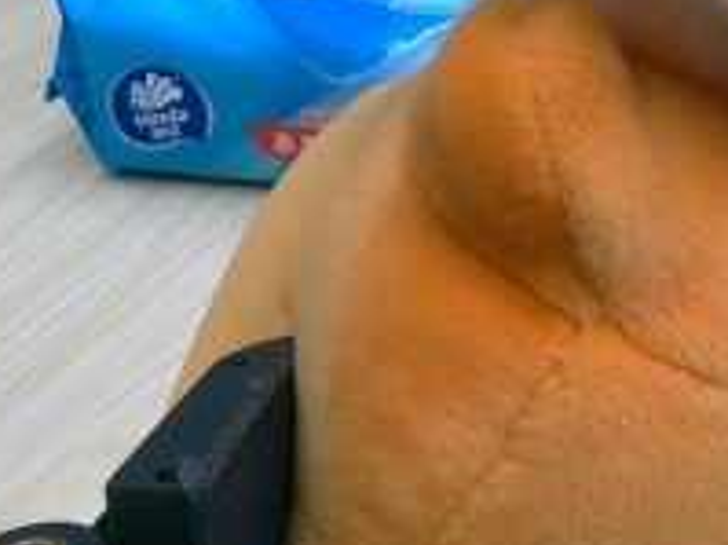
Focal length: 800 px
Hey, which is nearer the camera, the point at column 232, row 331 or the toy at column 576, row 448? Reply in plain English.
Between the point at column 232, row 331 and the toy at column 576, row 448, the lens is nearest to the toy at column 576, row 448.
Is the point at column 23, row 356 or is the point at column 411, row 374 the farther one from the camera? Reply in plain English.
Of the point at column 23, row 356 and the point at column 411, row 374, the more remote from the camera is the point at column 23, row 356.
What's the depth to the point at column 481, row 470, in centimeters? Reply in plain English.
The point at column 481, row 470 appears at a camera distance of 6.9 cm.
